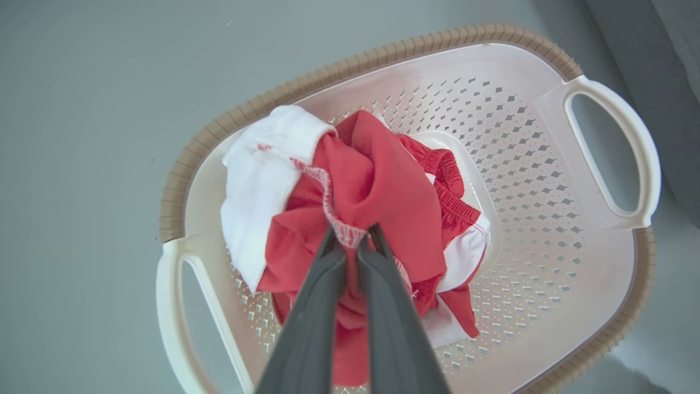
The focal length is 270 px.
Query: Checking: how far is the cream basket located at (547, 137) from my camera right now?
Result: 0.21 m
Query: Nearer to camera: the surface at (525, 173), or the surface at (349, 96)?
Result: the surface at (349, 96)
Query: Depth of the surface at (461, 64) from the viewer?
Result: 0.21 m
